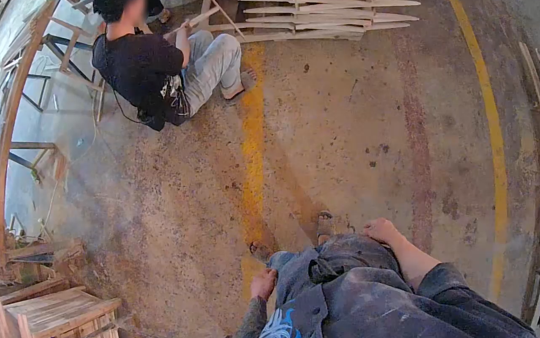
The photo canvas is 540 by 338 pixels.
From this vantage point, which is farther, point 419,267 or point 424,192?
point 424,192

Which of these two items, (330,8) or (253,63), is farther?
(253,63)

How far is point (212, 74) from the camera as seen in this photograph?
111.4 centimetres

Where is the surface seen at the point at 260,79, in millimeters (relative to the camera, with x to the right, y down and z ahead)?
(-59, -551, 1538)

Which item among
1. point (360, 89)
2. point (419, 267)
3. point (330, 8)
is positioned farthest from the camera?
point (360, 89)

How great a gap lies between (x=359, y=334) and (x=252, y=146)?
1306 millimetres

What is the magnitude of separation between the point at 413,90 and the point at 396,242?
122.7cm

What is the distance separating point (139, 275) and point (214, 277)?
0.566 m

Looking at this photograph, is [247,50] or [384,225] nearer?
[384,225]

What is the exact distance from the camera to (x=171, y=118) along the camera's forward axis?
1.186 m

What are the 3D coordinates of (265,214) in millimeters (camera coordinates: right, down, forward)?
(-26, 248, 1411)

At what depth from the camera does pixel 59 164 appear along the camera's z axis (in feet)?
5.778

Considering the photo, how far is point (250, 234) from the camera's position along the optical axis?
1.414 m

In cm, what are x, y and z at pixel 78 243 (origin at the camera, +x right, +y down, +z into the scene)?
(-154.3, 61.2, 161.3)

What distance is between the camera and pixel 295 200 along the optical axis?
4.596 feet

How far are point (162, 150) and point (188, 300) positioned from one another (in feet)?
3.163

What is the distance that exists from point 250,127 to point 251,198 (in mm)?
405

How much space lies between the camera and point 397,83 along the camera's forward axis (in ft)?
4.646

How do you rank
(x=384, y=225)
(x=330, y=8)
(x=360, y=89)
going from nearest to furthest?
1. (x=384, y=225)
2. (x=330, y=8)
3. (x=360, y=89)

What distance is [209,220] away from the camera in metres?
1.471

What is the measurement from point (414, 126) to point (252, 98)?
3.244 ft

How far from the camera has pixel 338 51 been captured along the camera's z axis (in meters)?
1.497

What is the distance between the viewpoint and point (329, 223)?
1342 millimetres
